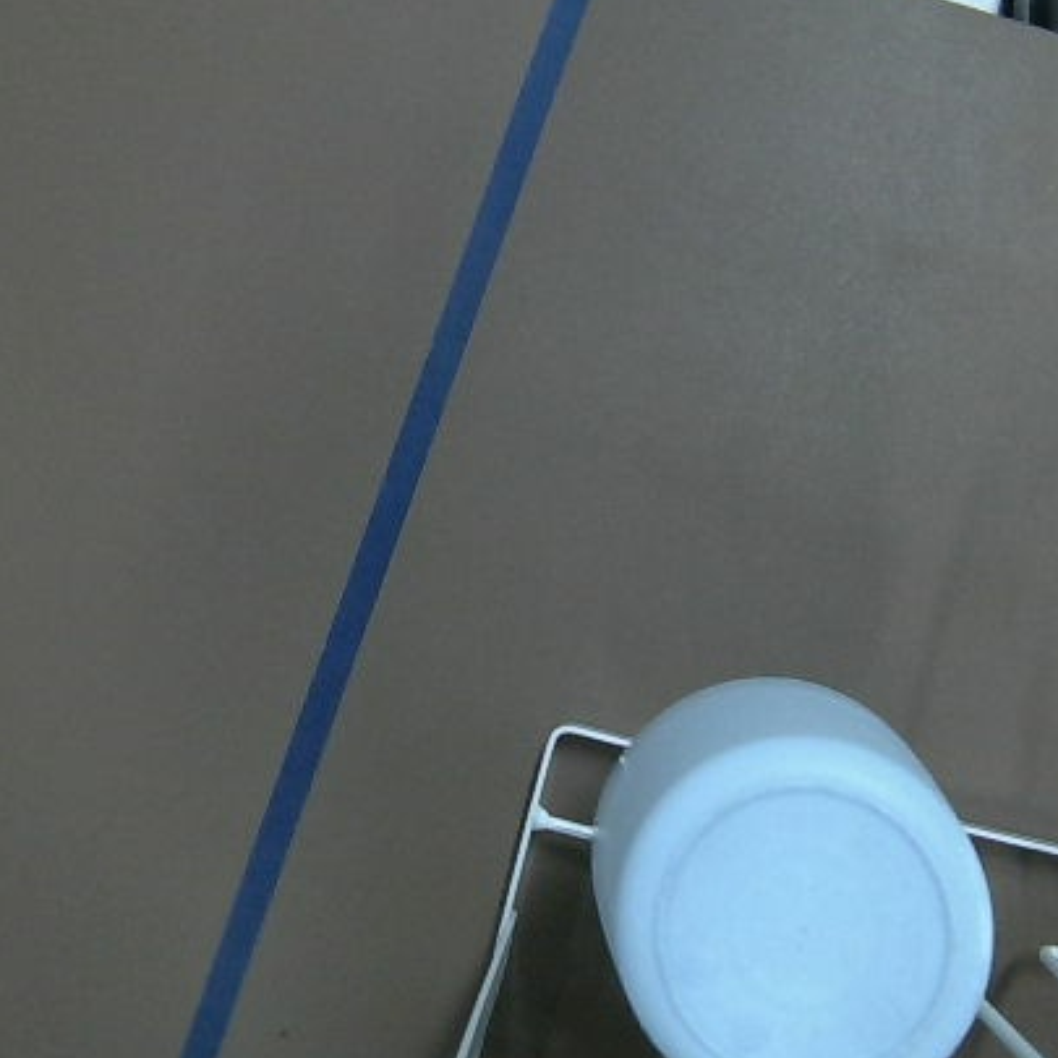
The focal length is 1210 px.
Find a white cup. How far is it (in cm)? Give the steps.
Pixel: (787, 873)
Edge pixels: (623, 982), (954, 817)
Size in the image = √((954 - 623)² + (982 - 817)²) = 370 px
Real size ≈ 5.7 cm
Distance from the camera = focal length × real size / size in the image = 1210 × 5.7 / 370 = 18.6 cm
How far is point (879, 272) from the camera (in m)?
0.352
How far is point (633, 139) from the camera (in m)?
0.356
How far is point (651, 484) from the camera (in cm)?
34.9
